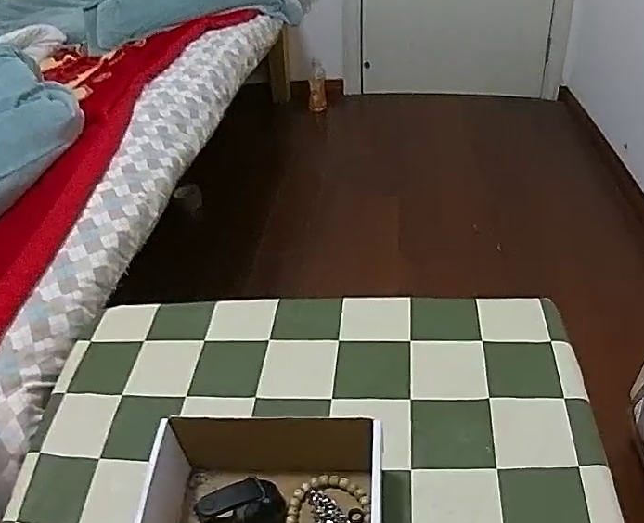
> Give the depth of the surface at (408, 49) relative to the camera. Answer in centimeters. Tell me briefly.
Estimated at 220.7cm.
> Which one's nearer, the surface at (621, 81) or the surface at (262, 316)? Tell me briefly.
the surface at (262, 316)
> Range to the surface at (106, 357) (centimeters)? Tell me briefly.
Approximately 59.3cm.
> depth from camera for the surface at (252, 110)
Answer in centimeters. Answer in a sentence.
I'd say 230.4cm.
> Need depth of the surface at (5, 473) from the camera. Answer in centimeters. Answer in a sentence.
It's 51.7cm away.
